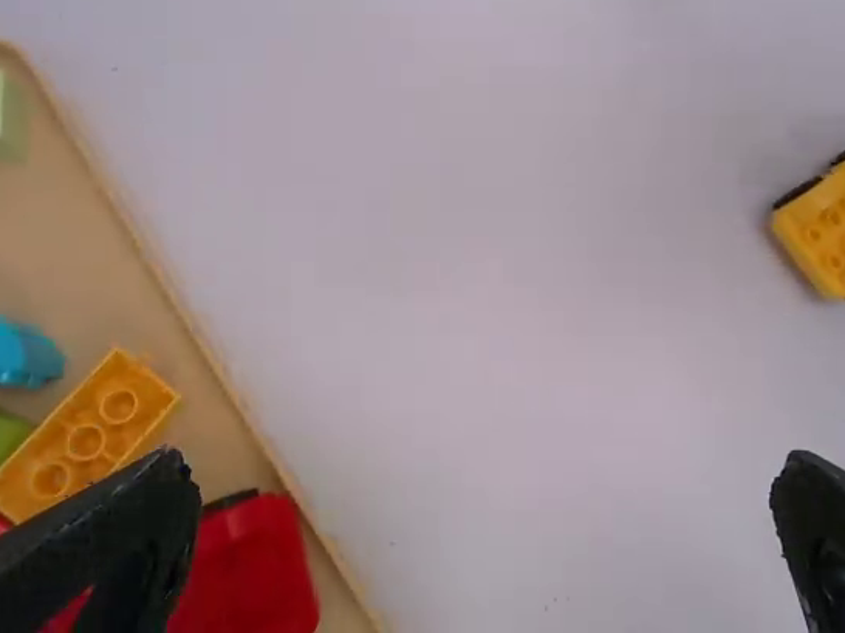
Seen from the camera, does reaching the car from its right put the hand between the yellow-orange brick near (81, 435) and the car?
No.
Would the left-right distance between the car and the yellow-orange brick near (81, 435) start shrinking if the car rolled toward the right of the picture?
No.
Which of the car or the yellow-orange brick near (81, 435) would a wiper moving upward from the image's bottom border reach sooner?
The yellow-orange brick.
With a gradient filter shading the lower part of the frame, which of the car or the yellow-orange brick near (81, 435) receives heavier shading?
The yellow-orange brick.
